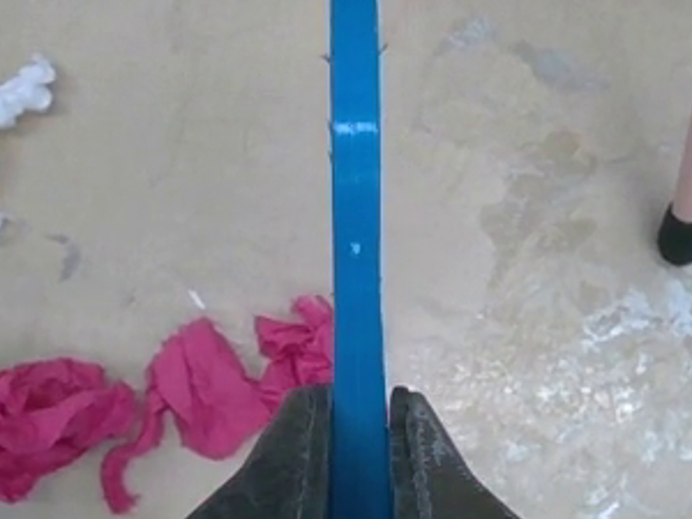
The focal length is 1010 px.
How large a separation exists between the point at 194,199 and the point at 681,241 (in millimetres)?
198

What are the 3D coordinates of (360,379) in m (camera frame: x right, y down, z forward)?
(0.002, 0.016, 0.135)

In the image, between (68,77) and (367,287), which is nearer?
(367,287)

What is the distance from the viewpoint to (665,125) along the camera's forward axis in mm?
428

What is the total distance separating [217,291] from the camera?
40.6 cm

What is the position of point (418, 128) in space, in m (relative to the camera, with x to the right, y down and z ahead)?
(0.031, -0.055, 0.422)

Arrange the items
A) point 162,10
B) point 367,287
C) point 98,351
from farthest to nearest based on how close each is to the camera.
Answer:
point 162,10 > point 98,351 > point 367,287

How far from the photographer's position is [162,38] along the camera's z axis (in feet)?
1.391

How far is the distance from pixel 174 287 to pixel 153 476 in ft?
0.247

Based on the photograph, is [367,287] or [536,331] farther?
[536,331]

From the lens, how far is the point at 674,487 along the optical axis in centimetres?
40.1

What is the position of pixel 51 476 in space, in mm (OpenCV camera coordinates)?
(-115, 85, 391)

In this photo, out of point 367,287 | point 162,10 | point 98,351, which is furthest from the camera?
point 162,10

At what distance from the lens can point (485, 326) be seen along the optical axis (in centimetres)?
40.9

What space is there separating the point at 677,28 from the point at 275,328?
21.9cm

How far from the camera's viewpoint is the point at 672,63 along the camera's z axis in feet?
1.420

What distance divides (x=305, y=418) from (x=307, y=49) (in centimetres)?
31.6

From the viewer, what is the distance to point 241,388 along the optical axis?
383 mm

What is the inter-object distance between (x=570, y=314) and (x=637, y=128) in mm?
87

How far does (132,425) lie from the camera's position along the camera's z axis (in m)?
0.384

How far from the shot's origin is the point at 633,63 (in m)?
0.432

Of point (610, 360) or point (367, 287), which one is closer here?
point (367, 287)

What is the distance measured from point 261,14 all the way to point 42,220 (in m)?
0.125
